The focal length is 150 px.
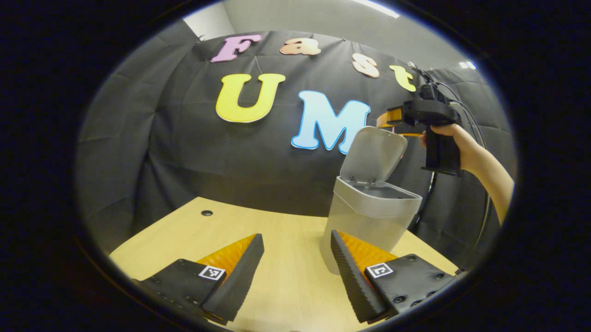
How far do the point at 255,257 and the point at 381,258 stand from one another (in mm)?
108

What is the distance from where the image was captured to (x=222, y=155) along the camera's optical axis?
0.69 meters

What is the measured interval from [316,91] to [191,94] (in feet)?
2.41

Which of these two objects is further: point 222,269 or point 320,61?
point 320,61

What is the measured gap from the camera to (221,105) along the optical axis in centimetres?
64.0

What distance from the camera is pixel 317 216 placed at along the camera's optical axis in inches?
31.21

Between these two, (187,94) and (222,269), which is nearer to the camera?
(222,269)

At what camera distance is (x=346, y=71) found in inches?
25.85

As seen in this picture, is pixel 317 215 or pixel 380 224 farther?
pixel 317 215

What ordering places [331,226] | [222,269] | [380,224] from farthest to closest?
[331,226]
[380,224]
[222,269]

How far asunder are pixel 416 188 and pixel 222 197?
1.32 metres

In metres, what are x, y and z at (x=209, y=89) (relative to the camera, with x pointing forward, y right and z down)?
(0.619, -0.490, -0.526)

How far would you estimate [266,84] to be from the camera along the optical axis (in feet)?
2.10

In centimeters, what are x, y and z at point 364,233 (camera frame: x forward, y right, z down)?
(28.8, 16.4, 16.8)

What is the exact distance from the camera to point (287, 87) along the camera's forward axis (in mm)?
656

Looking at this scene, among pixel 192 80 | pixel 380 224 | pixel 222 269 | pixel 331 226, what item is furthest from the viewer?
pixel 192 80

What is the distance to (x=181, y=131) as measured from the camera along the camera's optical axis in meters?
0.65

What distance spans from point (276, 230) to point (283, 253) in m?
0.16

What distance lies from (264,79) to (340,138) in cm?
54.0

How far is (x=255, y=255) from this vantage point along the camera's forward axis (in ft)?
0.37

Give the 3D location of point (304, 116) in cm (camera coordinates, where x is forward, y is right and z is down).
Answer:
(67.1, 4.7, -29.2)

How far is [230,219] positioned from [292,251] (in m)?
0.33

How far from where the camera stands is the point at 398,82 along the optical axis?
2.238 feet
